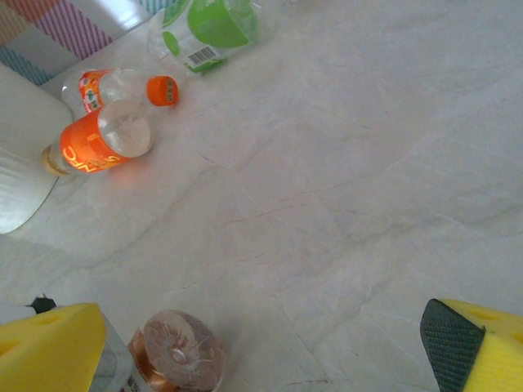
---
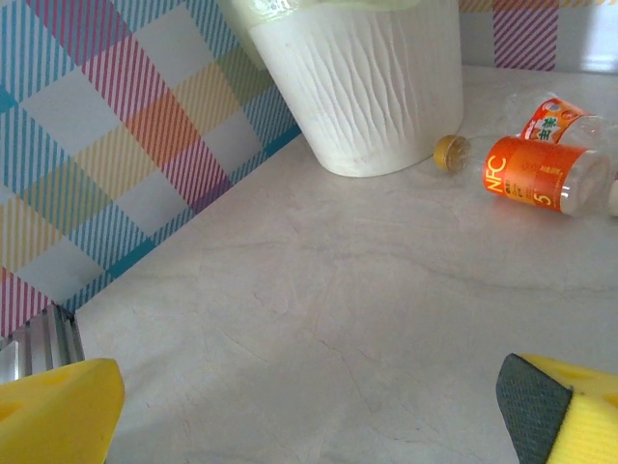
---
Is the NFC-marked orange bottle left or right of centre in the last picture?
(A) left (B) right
B
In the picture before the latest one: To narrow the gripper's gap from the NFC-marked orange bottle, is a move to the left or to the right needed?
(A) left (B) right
A
